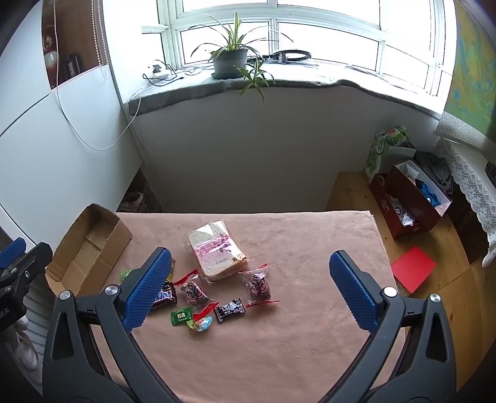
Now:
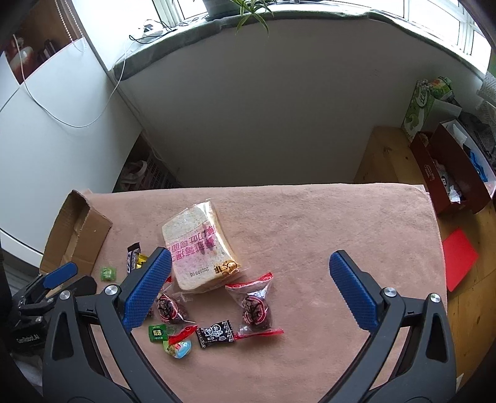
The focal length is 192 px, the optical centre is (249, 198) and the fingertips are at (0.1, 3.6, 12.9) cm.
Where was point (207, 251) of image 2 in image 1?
[225, 250]
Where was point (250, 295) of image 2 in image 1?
[256, 275]
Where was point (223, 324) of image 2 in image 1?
[236, 301]
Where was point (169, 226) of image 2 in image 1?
[194, 235]
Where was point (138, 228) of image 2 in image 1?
[160, 239]
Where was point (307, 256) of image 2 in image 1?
[288, 254]
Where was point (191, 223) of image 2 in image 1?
[211, 233]
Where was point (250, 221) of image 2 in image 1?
[249, 234]
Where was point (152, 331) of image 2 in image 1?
[176, 315]
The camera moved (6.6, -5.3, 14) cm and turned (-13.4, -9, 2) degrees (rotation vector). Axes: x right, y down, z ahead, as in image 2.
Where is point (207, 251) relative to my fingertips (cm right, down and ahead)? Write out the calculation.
In image 1: (225, 250)
Lens distortion: small
With the camera's turn undone = (225, 250) rotated by (13.4, 9, -2) degrees = (257, 204)
Disparity in x = 257 - 207 = 50 px
Pixels from centre = 257 - 249 = 8 px
Depth = (focal length * move right - pixels from centre * move ahead) / disparity = (192 * 6.6 - 8 * 14) / 50 = (1267.2 - 112) / 50 = 1155.2 / 50 = 23.1 cm
Right of the camera: about -5.3 cm
Down from the camera: about 6.7 cm
From the fingertips = (right, down, depth) - fingertips = (-5.3, 6.7, 23.1) - (0.1, 3.6, 12.9) = (-5.4, 3.1, 10.2) cm
Between the fingers? no
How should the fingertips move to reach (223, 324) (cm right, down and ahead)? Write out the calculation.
In image 1: (236, 301)
Lens distortion: too large to triangulate
Estimated depth: about 20.6 cm
Right of the camera: about -3.3 cm
Down from the camera: about 16.3 cm
From the fingertips = (right, down, depth) - fingertips = (-3.3, 16.3, 20.6) - (0.1, 3.6, 12.9) = (-3.4, 12.7, 7.7) cm
Between the fingers? no
